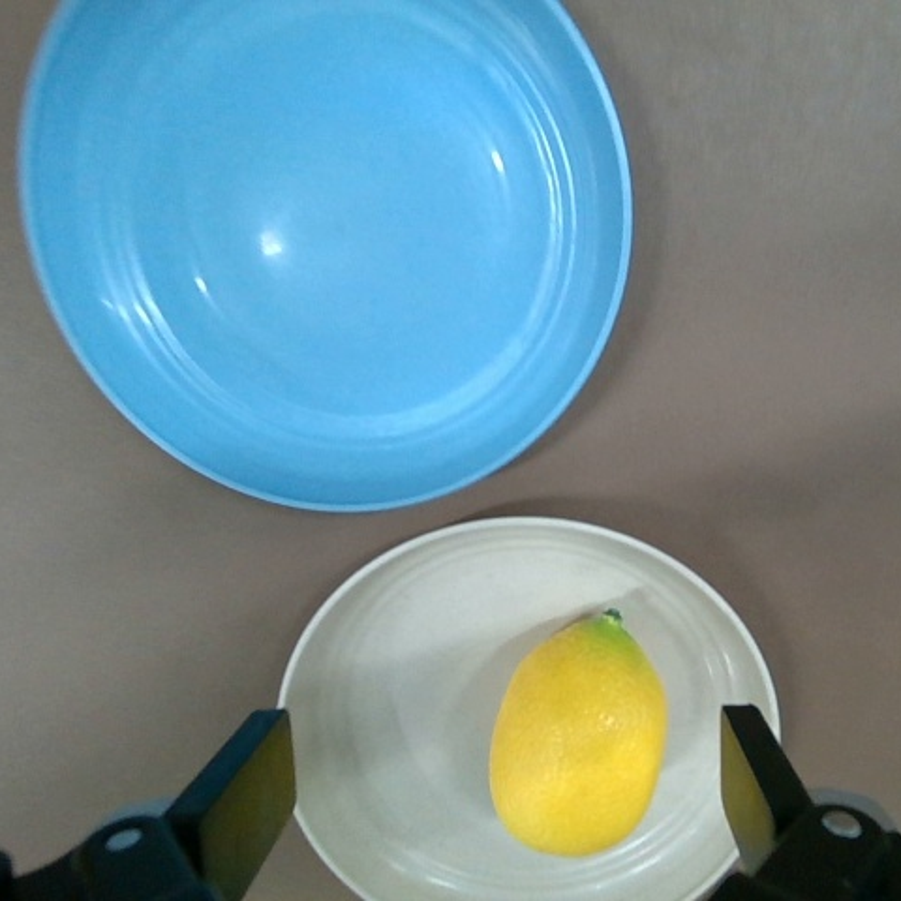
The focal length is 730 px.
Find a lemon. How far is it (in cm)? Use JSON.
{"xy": [579, 738], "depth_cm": 24.4}
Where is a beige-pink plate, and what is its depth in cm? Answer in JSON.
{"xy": [383, 676], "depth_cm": 29.7}
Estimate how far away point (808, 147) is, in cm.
25.5
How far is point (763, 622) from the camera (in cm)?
29.9
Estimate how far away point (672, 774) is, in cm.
29.9
